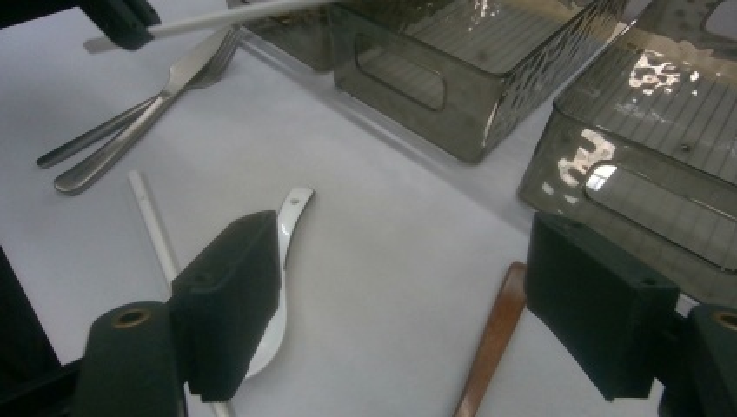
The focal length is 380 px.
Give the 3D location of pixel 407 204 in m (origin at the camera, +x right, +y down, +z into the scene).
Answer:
(0.028, -0.004, 0.258)

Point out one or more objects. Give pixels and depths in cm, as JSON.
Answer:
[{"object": "bins", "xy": [609, 96], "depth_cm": 32.4}]

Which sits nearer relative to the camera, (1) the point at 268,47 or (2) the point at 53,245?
(2) the point at 53,245

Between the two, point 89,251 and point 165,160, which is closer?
point 89,251

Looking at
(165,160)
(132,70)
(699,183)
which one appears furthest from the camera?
(132,70)

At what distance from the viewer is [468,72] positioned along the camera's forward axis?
22.5cm

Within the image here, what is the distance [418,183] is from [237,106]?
6.72 inches

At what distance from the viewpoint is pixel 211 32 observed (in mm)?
394

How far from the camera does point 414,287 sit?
0.222m

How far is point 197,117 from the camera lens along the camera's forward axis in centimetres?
31.5

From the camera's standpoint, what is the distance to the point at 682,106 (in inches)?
12.45

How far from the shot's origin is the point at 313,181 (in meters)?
0.271

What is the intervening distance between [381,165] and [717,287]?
20.5 centimetres

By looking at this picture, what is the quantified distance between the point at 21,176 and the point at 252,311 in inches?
12.09

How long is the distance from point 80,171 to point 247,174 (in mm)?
122

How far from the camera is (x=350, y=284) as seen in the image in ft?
0.733

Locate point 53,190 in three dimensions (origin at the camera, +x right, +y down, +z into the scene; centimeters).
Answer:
(-22.5, -1.4, 26.8)

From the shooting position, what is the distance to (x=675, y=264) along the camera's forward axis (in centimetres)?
20.5
